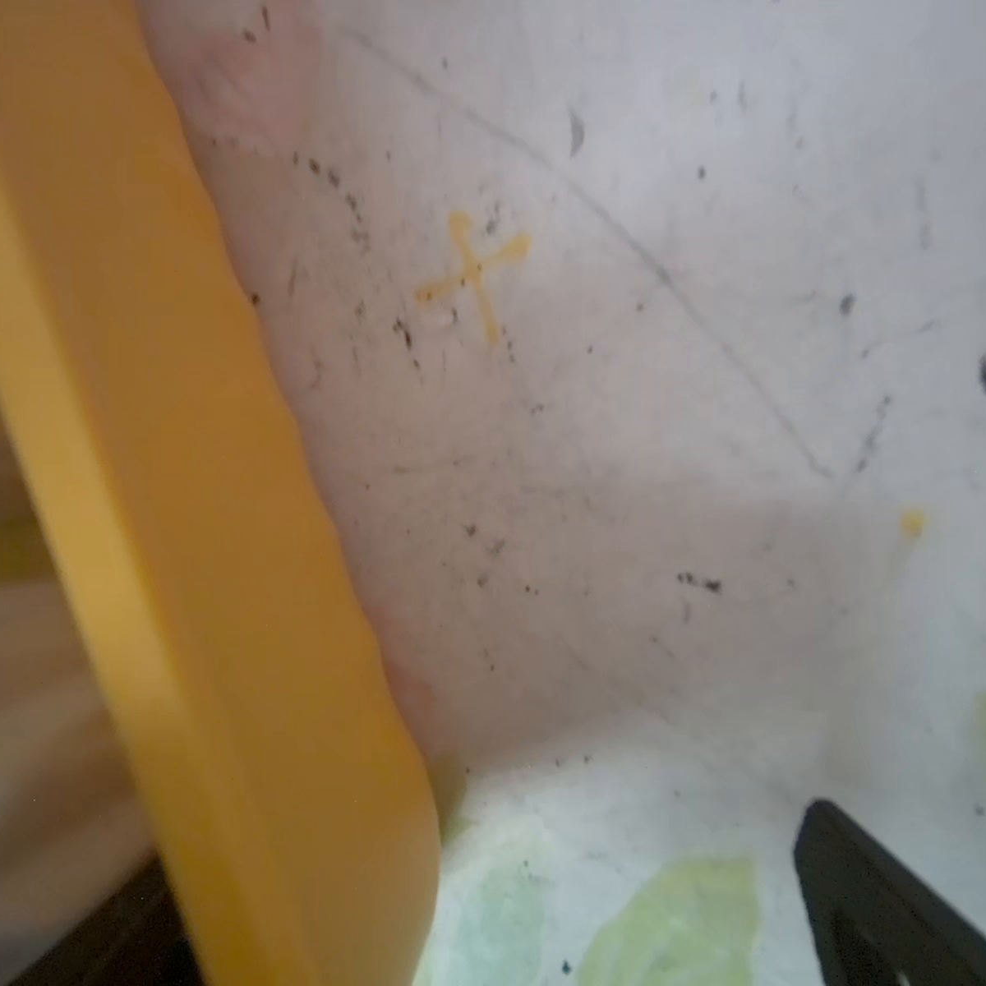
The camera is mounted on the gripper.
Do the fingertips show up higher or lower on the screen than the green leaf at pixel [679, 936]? higher
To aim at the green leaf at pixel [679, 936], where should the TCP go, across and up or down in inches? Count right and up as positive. (+1.3, -1.5)
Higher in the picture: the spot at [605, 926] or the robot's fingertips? the robot's fingertips
